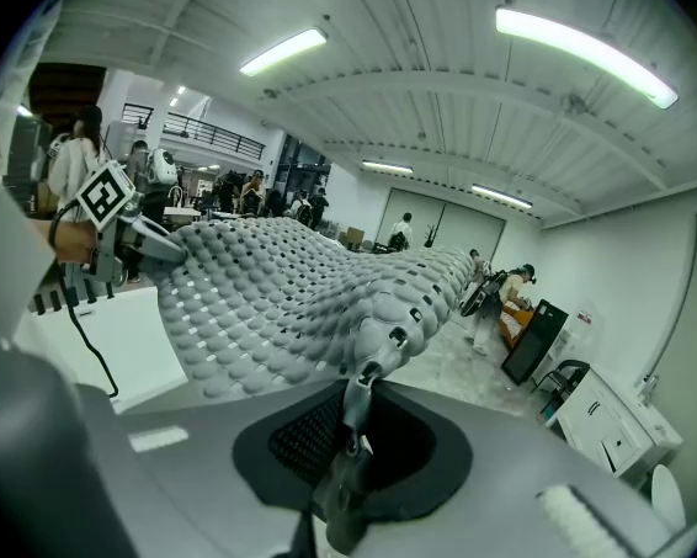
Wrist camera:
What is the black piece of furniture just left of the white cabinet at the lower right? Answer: A chair
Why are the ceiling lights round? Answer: They aren't round; they're long strips
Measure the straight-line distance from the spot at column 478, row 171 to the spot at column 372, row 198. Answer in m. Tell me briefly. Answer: 2.86 m or so.
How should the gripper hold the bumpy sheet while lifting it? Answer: Firmly by its edge, lifting slowly
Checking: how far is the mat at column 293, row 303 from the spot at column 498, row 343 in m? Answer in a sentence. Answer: I'd say 3.80 m.
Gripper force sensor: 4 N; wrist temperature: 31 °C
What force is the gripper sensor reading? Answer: The gripper force sensor reads 4 N.
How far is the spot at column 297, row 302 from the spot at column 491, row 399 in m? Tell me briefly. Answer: Straight line: 2.12 m.
